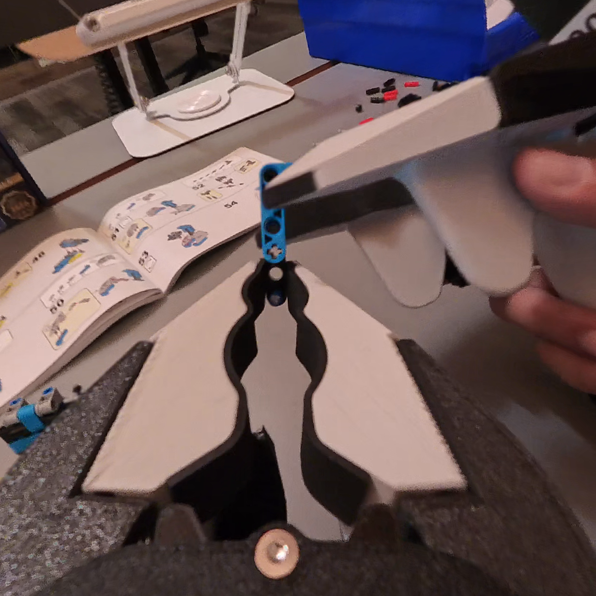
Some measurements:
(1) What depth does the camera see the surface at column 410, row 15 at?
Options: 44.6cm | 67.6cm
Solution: 44.6cm
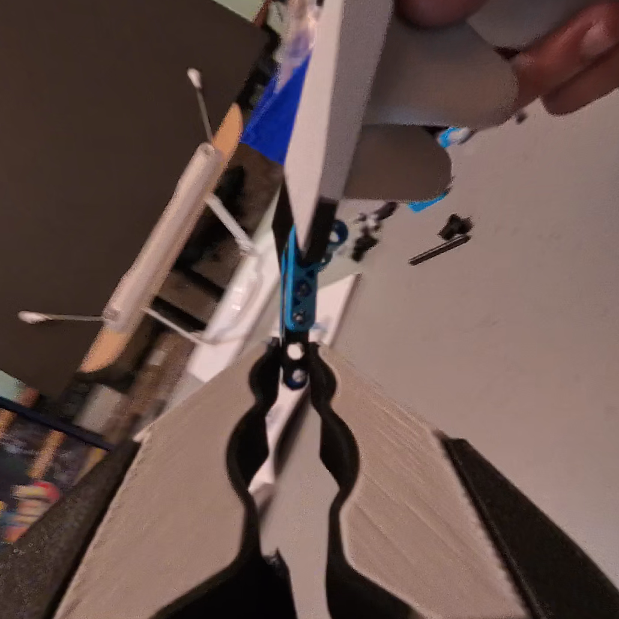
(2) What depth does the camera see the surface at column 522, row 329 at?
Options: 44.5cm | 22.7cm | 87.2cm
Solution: 22.7cm
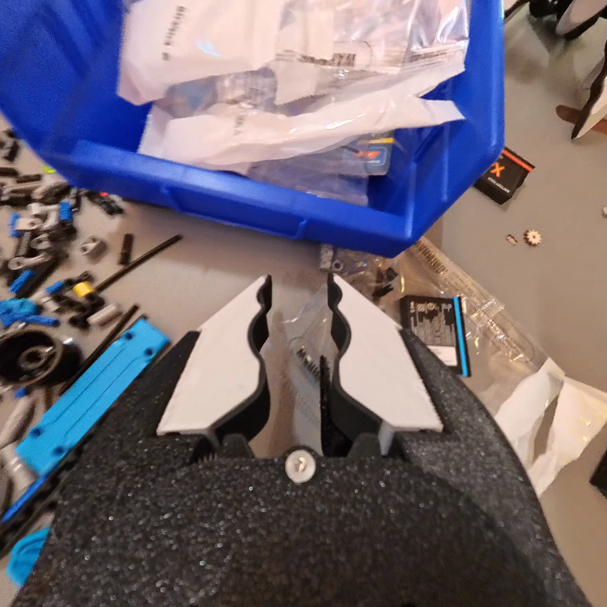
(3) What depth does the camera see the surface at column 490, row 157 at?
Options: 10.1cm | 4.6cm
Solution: 10.1cm
